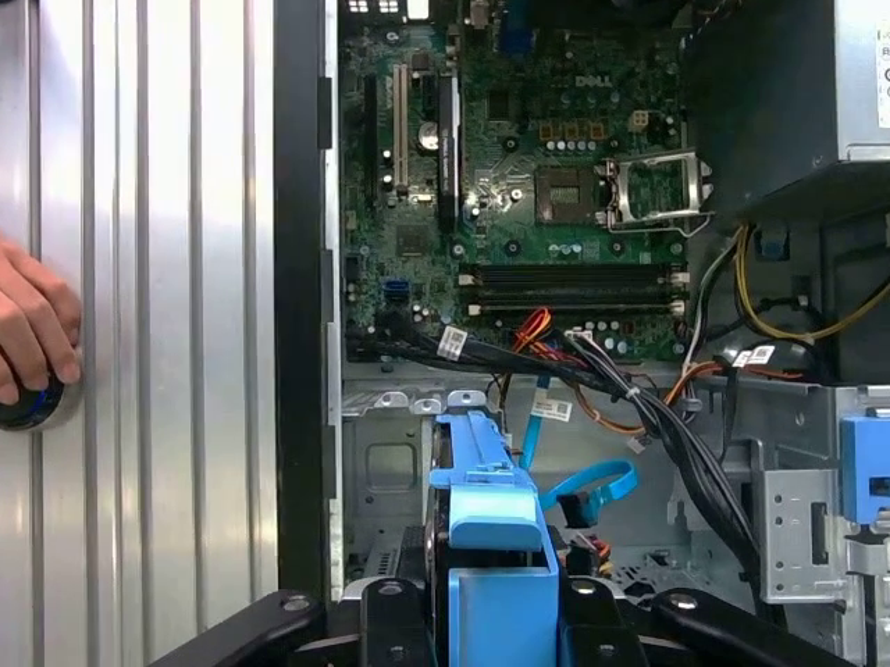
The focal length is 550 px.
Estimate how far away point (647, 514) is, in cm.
40.8
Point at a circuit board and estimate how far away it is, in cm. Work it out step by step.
Location: (477, 229)
Endpoints: (509, 340), (515, 55)
Span in the image = sqrt((515 - 509)**2 + (340 - 55)**2) = 285 px
Physical span ~ 20.7 cm
Depth = focal length * physical span / span in the image = 550 * 20.7 / 285 = 39.9 cm
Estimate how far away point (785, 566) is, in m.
0.248
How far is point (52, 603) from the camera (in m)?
0.401
